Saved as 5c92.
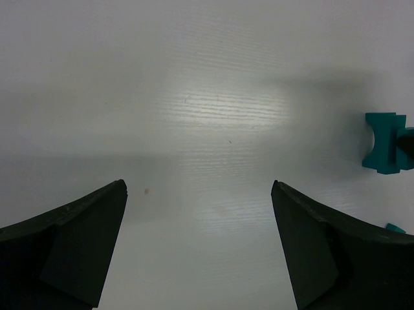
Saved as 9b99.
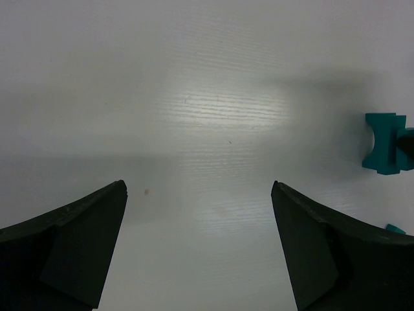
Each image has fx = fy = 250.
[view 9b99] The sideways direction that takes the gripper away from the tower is left.
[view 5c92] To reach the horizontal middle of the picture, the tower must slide left.
